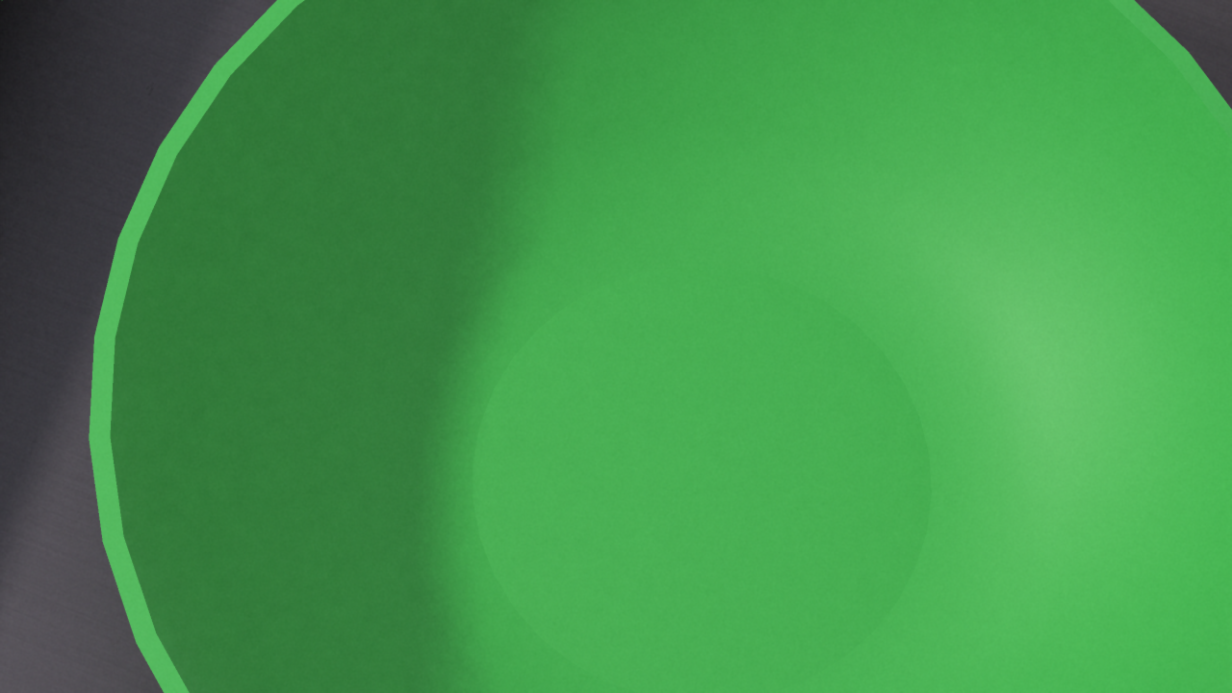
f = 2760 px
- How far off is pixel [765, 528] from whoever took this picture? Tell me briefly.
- The depth is 17 inches.
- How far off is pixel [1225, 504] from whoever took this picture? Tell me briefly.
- The depth is 16 inches.
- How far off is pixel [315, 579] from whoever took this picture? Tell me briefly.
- The depth is 17 inches.
